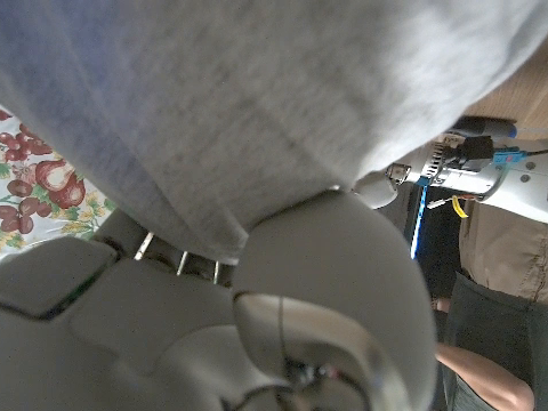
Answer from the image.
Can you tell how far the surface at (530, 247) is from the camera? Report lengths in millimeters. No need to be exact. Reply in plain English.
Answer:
The camera is 958 mm from the surface at (530, 247).
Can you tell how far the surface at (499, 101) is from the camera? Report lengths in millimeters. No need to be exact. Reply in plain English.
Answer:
The camera is 430 mm from the surface at (499, 101).
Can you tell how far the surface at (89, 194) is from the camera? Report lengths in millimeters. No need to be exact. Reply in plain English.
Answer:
The camera is 448 mm from the surface at (89, 194).
